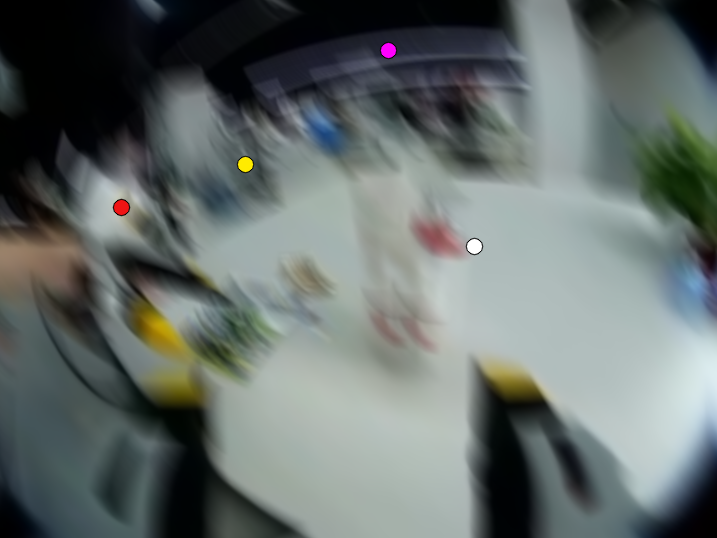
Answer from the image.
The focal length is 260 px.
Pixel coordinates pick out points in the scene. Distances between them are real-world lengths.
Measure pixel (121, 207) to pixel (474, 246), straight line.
approx. 0.526m
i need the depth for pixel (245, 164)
approx. 3.201m
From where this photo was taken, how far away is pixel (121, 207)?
approx. 0.161m
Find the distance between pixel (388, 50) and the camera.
approx. 3.584m
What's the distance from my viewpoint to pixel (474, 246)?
approx. 0.457m
